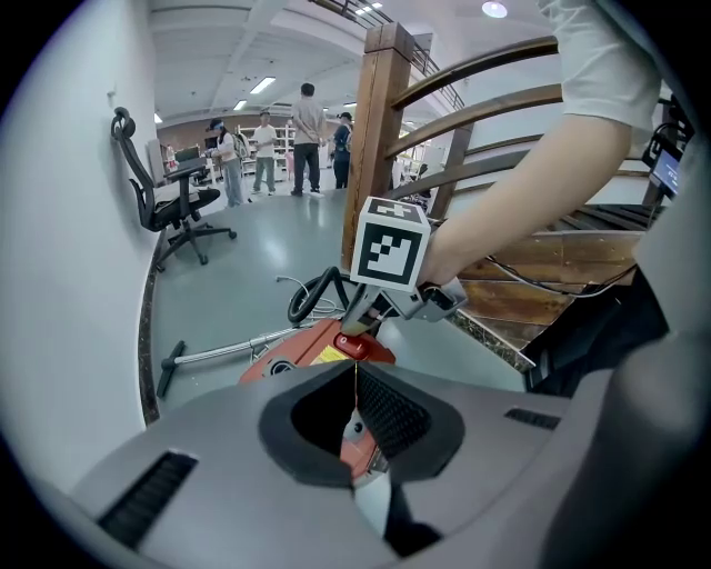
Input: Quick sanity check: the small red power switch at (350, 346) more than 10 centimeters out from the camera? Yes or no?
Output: yes
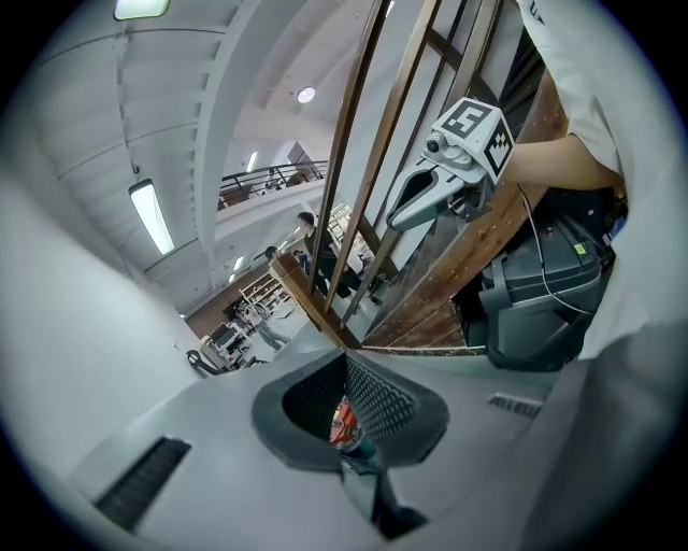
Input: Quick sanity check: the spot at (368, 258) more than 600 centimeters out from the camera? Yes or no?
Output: no
